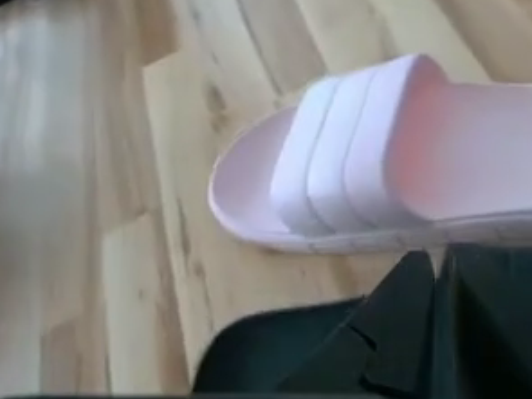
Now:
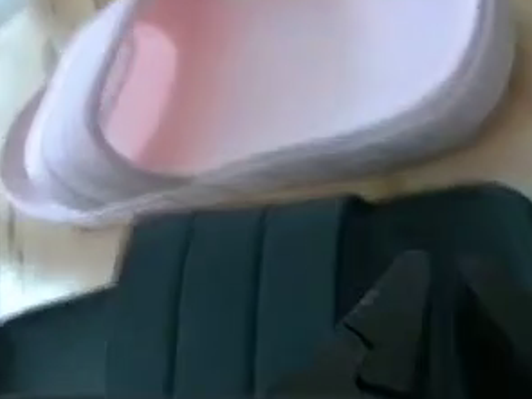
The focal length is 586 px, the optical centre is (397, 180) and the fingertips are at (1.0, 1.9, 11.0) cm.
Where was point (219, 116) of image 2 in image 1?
[446, 178]
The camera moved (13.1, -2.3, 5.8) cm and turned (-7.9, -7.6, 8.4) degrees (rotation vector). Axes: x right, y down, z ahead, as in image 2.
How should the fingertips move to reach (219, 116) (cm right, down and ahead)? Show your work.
In image 1: (446, 178)
Lens distortion: small
With the camera's turn undone = (446, 178) rotated by (7.9, 7.6, -8.4) degrees = (520, 83)
Disparity in x = 520 - 219 = 301 px
Pixels from centre = 520 - 397 = 123 px
Depth = (focal length * move right - pixels from centre * move ahead) / disparity = (586 * 13.1 - 123 * 5.8) / 301 = (7676.6 - 713.4) / 301 = 6963.2 / 301 = 23.1 cm
Right of the camera = (x - centre x) * depth / focal length = (219 - 397) * 23.1 / 586 = -7.0 cm
Down from the camera = (y - centre y) * depth / focal length = (116 - 180) * 23.1 / 586 = -2.5 cm
Offset = (right, down, depth) - fingertips = (-7.0, -2.5, 23.1) - (1.0, 1.9, 11.0) = (-8.0, -4.4, 12.1) cm
Would closing now pinch that exact spot? no
